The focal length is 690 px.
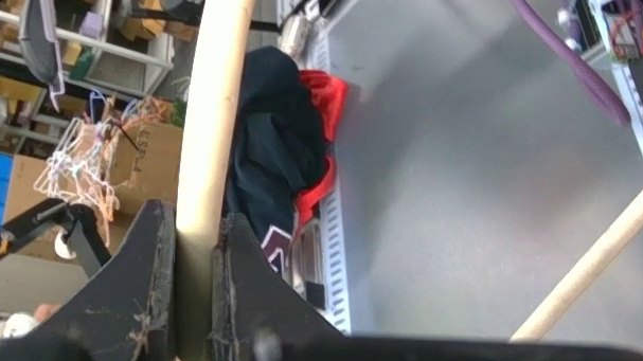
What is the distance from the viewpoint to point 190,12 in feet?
5.529

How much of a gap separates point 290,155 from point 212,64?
0.663 metres

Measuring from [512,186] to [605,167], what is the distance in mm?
83

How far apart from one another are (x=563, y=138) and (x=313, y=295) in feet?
1.090

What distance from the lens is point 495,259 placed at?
583mm

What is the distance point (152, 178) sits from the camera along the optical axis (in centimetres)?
303.2

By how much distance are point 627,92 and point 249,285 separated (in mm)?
477

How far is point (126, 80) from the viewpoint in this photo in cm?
448.5

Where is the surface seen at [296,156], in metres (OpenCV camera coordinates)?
(-0.031, -0.028, 0.774)

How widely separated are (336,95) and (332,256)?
191 mm

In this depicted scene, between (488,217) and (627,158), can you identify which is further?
(488,217)

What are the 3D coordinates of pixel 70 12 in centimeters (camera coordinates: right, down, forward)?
(-165.5, -111.3, 426.3)

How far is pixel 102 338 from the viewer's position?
75 millimetres

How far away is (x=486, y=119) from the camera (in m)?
0.626

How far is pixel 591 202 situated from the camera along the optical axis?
0.519 m

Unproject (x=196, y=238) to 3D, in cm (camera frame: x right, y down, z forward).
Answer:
(-2.1, 1.0, 11.3)

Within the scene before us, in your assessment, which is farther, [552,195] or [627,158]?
[552,195]

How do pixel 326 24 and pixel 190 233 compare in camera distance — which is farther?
pixel 326 24

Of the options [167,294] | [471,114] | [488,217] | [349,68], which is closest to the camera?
[167,294]

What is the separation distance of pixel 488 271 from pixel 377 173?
197 mm

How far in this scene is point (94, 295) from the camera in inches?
3.55

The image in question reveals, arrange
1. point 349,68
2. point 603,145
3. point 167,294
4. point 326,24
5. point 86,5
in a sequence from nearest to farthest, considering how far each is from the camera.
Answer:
point 167,294
point 603,145
point 349,68
point 326,24
point 86,5

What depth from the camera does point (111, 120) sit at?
346.5 centimetres
